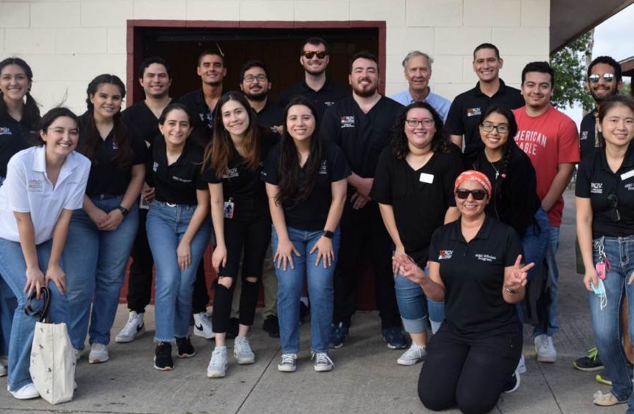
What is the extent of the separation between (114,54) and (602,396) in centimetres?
527

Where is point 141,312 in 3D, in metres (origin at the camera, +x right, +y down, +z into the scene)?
(-1.43, 0.86, 5.82)

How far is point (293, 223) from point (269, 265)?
116 centimetres

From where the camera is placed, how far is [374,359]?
5.22 m

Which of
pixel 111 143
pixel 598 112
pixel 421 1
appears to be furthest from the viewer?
pixel 421 1

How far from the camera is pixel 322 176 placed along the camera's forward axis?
4956 mm

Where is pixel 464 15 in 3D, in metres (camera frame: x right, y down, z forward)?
(1.37, -1.79, 6.73)

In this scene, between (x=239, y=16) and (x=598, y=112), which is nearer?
(x=598, y=112)

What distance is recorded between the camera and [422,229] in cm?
486

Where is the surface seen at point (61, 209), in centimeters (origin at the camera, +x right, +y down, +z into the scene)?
(-161, 1, 453)

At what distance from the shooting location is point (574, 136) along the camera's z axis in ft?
16.7

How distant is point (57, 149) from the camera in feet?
14.6

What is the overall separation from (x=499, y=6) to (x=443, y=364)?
382cm

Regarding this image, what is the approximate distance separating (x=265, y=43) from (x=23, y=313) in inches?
318

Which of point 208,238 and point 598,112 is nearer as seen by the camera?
point 598,112

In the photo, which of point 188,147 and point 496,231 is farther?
point 188,147

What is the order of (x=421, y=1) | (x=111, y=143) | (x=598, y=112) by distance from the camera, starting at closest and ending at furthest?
1. (x=598, y=112)
2. (x=111, y=143)
3. (x=421, y=1)

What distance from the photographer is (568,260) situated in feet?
32.0

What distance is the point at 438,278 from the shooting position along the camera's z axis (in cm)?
445

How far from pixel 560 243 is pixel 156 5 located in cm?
749

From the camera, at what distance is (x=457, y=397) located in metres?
4.12

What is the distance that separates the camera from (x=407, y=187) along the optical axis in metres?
4.86

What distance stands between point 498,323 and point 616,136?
126 cm
